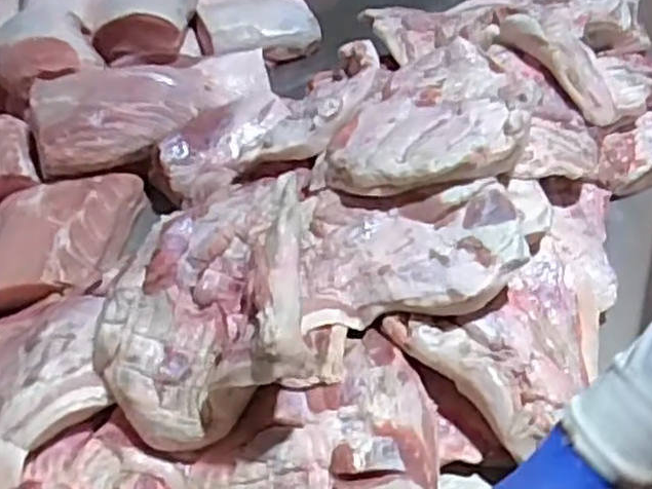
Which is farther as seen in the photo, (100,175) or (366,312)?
(100,175)

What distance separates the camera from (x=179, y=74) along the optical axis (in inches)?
37.94

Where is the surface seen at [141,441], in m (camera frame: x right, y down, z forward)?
(-0.143, 0.154, 0.642)

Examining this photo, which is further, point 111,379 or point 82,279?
point 82,279

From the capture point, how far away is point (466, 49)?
745 mm

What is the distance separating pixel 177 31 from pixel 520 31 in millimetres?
484

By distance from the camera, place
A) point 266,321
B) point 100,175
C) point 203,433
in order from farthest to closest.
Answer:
point 100,175
point 203,433
point 266,321

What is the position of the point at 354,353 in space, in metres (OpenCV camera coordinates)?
(0.024, 0.086, 0.619)

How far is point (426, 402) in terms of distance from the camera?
620mm

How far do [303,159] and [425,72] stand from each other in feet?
0.47

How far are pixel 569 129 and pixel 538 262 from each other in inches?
6.42

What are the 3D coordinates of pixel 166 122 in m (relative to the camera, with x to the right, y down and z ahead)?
(-0.180, -0.140, 0.928)

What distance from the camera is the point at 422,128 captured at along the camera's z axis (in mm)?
689

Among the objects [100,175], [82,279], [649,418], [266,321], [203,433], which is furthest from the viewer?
[100,175]

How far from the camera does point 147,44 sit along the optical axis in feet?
3.52

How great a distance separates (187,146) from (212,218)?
249mm

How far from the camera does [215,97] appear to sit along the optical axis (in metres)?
0.98

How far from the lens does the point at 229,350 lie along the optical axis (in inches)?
23.09

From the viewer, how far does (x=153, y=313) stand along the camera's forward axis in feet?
2.10

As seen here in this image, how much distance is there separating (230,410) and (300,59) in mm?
657

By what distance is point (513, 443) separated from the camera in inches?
23.26

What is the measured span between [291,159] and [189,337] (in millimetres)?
215
